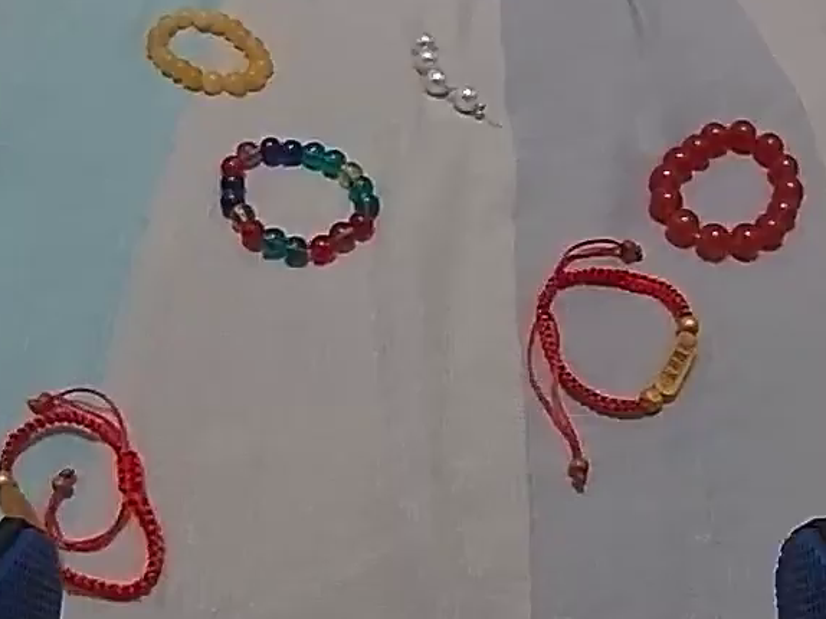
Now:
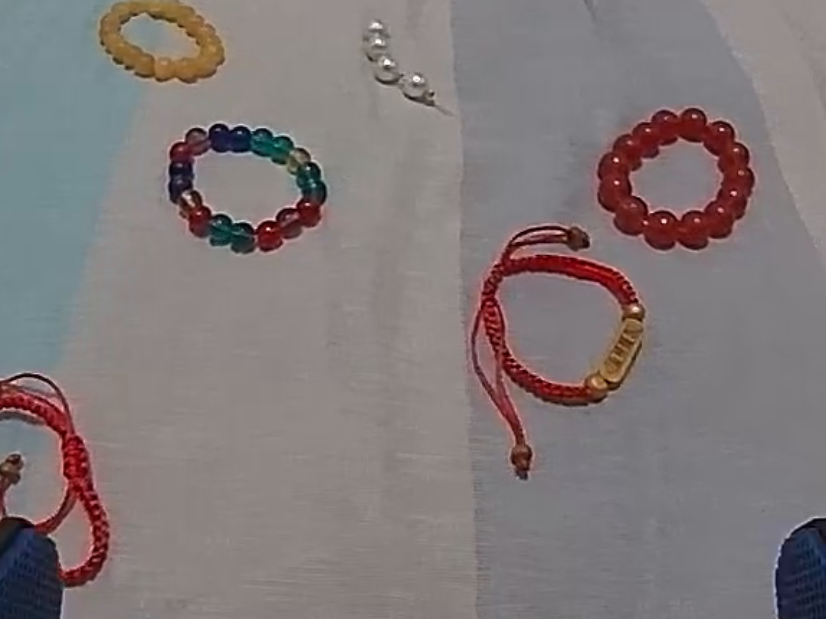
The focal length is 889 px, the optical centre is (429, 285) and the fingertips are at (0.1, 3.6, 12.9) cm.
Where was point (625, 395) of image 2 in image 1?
[678, 408]
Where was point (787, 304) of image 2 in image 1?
out of view
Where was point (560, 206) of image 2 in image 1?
[611, 219]
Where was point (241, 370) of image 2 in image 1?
[294, 384]
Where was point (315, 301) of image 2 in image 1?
[367, 314]
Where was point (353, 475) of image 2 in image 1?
[403, 487]
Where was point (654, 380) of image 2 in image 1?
[705, 392]
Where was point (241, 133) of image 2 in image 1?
[292, 147]
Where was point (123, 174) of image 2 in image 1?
[172, 188]
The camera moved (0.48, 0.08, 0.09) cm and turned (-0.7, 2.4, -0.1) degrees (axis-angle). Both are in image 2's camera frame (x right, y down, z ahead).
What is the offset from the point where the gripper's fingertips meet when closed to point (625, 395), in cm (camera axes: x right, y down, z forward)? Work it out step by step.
Same point in image 1: (678, 408)
Lens distortion: too large to triangulate
Depth by eye ≈ 29.3 cm
Right of the camera ≈ 6.6 cm
Down from the camera ≈ 3.7 cm
Offset = (right, down, depth) - fingertips = (6.6, 3.7, 29.3) - (0.1, 3.6, 12.9) = (6.5, 0.1, 16.4) cm
If I closed now, would that point be between the fingertips? no
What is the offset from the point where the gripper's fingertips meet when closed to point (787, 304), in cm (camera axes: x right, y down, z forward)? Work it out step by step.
Same point in image 1: out of view, so can't triangulate
Depth by eye ≈ 32.1 cm
Right of the camera ≈ 13.7 cm
Down from the camera ≈ 0.7 cm
Offset = (right, down, depth) - fingertips = (13.7, 0.7, 32.1) - (0.1, 3.6, 12.9) = (13.6, -2.9, 19.2) cm
If I closed now, would that point be between the fingertips? no
